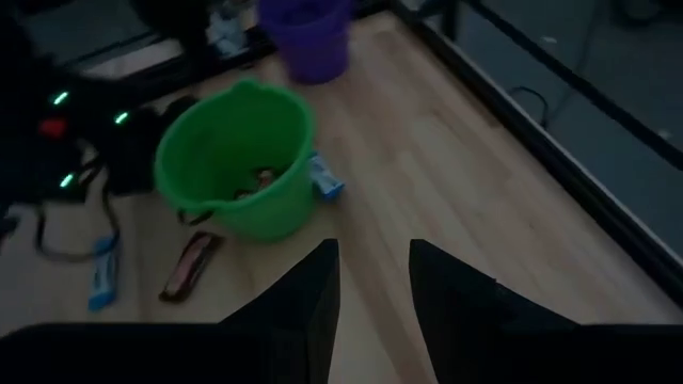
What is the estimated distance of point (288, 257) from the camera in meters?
0.420

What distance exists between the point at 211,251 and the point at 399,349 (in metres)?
0.254

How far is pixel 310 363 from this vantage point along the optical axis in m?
0.061

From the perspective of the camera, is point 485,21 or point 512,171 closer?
point 512,171

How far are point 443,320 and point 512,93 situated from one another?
1.840 metres

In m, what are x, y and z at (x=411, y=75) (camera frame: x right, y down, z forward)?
(0.109, -0.192, 0.558)

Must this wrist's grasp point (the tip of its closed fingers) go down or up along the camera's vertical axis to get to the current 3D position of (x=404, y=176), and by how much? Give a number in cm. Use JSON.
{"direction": "up", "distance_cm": 4.1}

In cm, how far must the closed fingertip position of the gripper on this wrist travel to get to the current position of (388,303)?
28.4

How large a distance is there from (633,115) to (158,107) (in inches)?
71.65

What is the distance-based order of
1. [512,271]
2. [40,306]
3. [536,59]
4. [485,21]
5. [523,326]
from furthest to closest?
[485,21] → [536,59] → [40,306] → [512,271] → [523,326]

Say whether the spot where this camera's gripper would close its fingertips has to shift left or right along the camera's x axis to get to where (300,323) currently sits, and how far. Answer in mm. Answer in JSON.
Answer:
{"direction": "left", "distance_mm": 18}

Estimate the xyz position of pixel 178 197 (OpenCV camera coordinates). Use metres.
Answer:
(-0.155, 0.004, 0.324)

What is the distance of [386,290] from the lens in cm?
38.0

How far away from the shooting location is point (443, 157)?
464 mm

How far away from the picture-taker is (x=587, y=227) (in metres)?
0.385

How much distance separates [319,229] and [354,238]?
1.83 inches

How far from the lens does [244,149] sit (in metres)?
0.444

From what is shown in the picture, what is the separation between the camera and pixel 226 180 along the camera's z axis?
44.0 cm

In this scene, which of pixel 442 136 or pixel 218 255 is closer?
pixel 218 255

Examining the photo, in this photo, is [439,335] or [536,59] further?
[536,59]

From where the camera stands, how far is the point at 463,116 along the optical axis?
19.50 inches

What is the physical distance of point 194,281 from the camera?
418 mm

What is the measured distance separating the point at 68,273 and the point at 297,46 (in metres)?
0.443

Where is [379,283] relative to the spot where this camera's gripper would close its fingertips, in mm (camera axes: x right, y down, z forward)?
(29, 81, 277)

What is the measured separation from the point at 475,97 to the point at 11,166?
0.554 meters

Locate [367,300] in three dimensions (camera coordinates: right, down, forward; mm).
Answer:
(26, 116, 378)

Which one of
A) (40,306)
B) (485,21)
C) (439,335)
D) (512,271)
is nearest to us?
(439,335)
